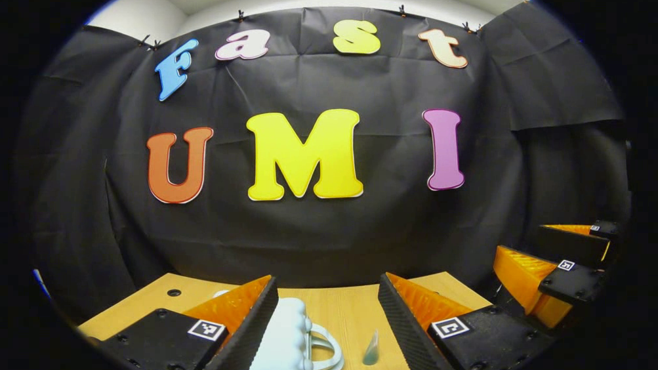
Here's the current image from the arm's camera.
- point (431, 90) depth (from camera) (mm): 621
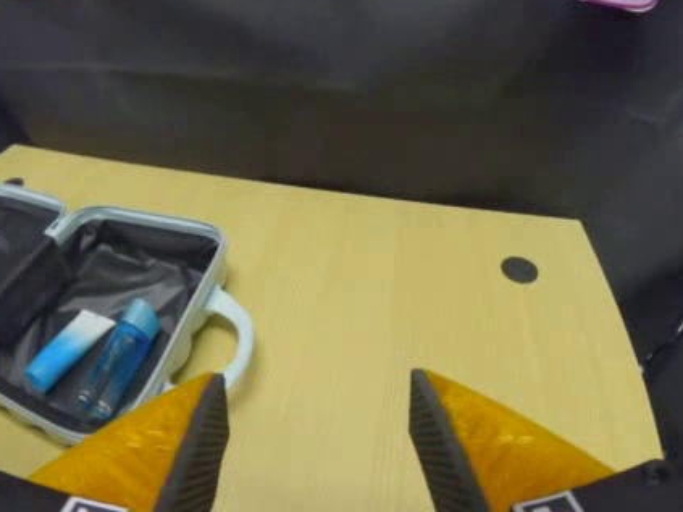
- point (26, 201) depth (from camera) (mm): 644
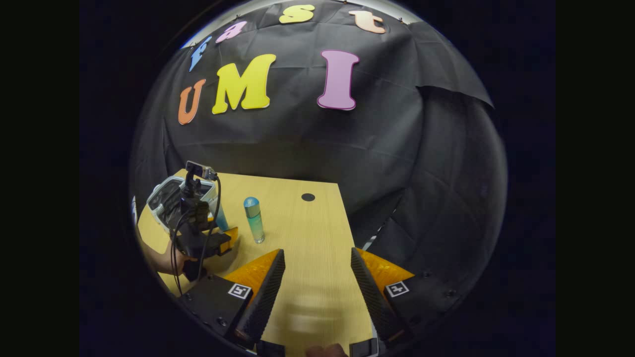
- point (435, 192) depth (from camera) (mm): 624
